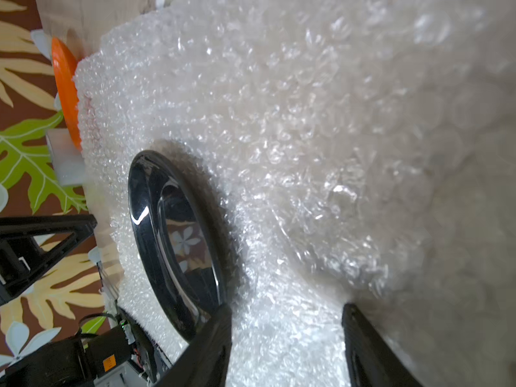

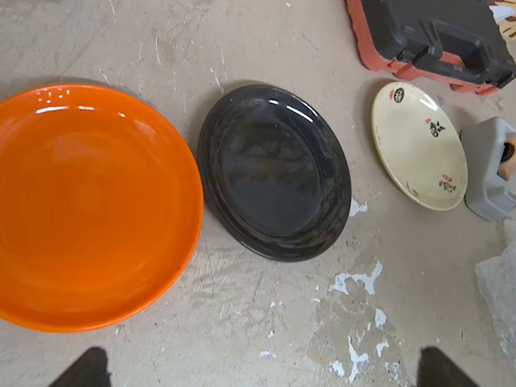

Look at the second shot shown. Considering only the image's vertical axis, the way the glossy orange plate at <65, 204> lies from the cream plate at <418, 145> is down.
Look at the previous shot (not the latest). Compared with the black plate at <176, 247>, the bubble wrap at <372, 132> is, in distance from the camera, closer.
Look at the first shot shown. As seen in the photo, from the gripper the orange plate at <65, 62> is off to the left.
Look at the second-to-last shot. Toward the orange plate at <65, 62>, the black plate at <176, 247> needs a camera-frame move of 20.1 cm to the left, 21.1 cm up and 9.7 cm forward.
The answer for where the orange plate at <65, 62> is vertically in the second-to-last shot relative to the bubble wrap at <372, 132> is up.
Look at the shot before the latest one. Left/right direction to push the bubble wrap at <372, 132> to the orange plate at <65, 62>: left.
